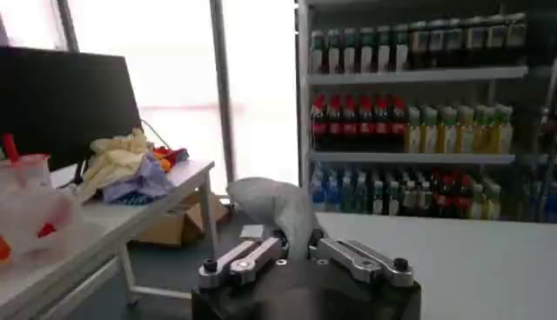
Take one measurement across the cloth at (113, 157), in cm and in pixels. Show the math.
True size ≈ 21.8 cm
Edges: (84, 174), (146, 140)
Size in pixels = sqrt((146 - 84)^2 + (174 - 140)^2) = 71 px
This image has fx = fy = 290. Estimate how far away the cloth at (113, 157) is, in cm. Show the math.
Distance from the camera = focal length * true size / size in pixels = 290 * 21.8 / 71 = 89.0 cm
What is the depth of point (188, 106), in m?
2.19
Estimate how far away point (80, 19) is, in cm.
214.1
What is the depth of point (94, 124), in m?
0.89
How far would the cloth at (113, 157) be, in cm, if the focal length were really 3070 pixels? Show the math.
Distance from the camera = focal length * true size / size in pixels = 3070 * 21.8 / 71 = 942.6 cm
